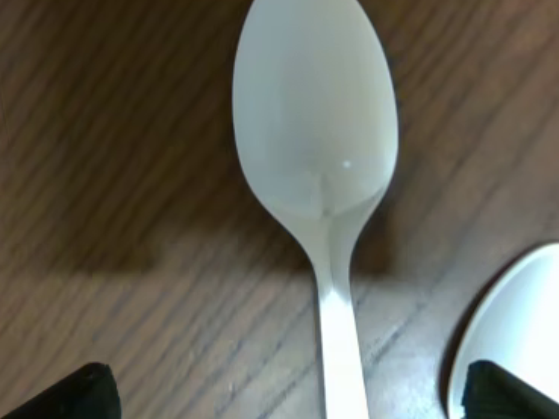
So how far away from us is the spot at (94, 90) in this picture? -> around 11.9 cm
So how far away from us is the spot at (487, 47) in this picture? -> around 11.3 cm
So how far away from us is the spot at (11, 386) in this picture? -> around 13.3 cm
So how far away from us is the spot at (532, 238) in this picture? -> around 12.0 cm
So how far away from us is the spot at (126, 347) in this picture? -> around 13.0 cm
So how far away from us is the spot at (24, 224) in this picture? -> around 12.5 cm
